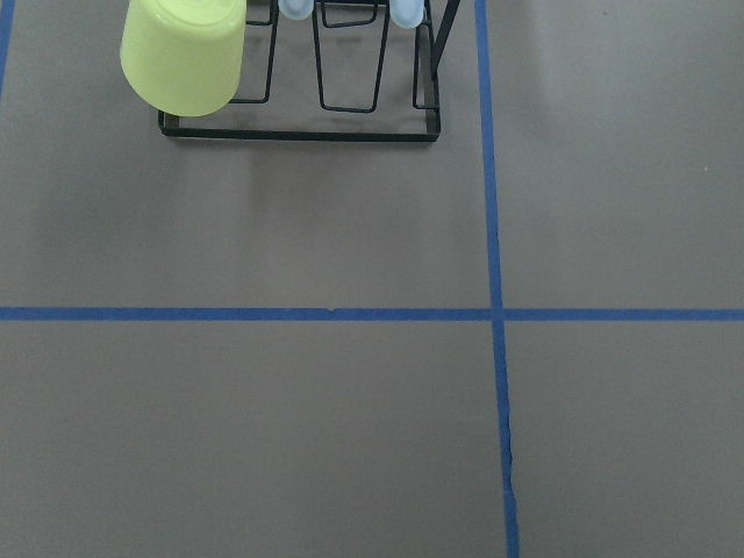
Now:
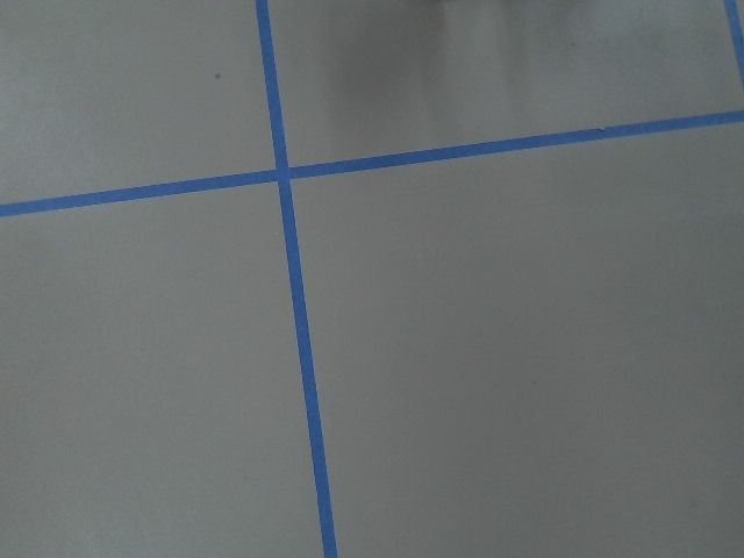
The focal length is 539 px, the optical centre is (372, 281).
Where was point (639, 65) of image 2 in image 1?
[384, 246]
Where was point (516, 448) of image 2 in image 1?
out of view
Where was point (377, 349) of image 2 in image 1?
[23, 531]
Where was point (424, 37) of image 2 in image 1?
[158, 184]
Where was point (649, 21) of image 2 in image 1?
[402, 201]
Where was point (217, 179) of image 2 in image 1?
out of view
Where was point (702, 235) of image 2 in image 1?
[418, 441]
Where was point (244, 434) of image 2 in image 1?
out of view
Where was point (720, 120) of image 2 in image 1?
[458, 316]
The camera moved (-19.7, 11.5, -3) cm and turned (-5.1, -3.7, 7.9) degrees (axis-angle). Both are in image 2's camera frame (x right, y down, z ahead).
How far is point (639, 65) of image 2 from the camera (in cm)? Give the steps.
Same point in image 1: (384, 246)
Lens distortion: small
Corrected for the turn = (384, 246) rotated by (5.1, 3.7, -7.9) degrees = (411, 194)
Shift in x = 411 - 639 = -228 px
Pixels from centre = 411 - 372 = 39 px
Depth = (focal length × move right - pixels from centre × move ahead) / shift = (539 × (-19.7) - 39 × (-3)) / (-228) = (-10618.3 - (-117)) / (-228) = -10501.3 / (-228) = 46.1 cm
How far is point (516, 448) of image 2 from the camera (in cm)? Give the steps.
Same point in image 1: out of view, so can't triangulate
Estimated depth ≈ 42.3 cm
